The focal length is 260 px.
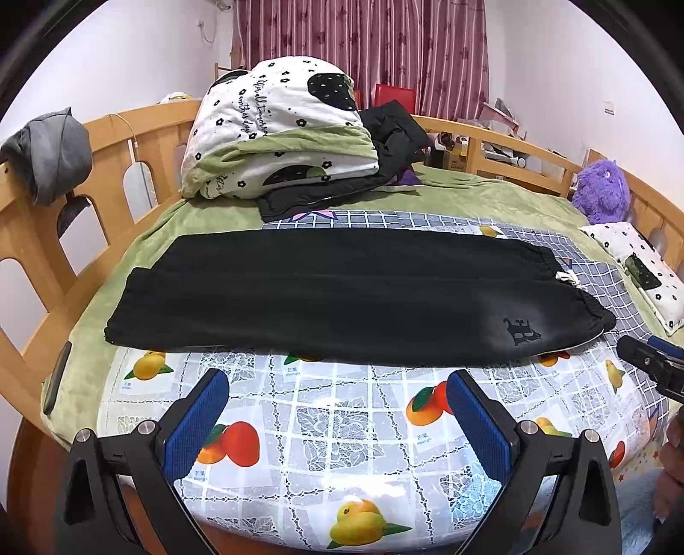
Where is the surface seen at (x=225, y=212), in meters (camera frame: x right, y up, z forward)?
(-0.333, 0.251, 0.705)

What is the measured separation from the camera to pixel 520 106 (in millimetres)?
1430

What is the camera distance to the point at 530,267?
18.72 inches

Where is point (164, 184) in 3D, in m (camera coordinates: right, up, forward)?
(-0.577, 0.375, 0.679)

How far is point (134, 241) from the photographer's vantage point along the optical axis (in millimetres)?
550

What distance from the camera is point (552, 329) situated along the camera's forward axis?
33.4 cm

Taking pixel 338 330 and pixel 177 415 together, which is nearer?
pixel 177 415

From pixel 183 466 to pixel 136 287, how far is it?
1.502 ft

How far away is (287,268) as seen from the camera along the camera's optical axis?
18.06 inches

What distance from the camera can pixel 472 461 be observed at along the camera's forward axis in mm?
219

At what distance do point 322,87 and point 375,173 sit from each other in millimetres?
312

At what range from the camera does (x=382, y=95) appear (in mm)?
1741

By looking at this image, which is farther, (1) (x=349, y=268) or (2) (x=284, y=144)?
(2) (x=284, y=144)

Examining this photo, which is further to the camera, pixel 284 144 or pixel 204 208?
pixel 204 208

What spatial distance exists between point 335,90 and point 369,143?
0.197m

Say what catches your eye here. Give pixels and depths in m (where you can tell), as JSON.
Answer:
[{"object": "fruit-print cloth", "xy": [342, 436], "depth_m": 0.254}, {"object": "folded floral quilt", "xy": [278, 137], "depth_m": 0.607}, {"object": "grey garment", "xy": [51, 150]}]

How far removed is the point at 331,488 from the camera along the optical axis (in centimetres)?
20.9

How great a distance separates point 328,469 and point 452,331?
24.2 centimetres
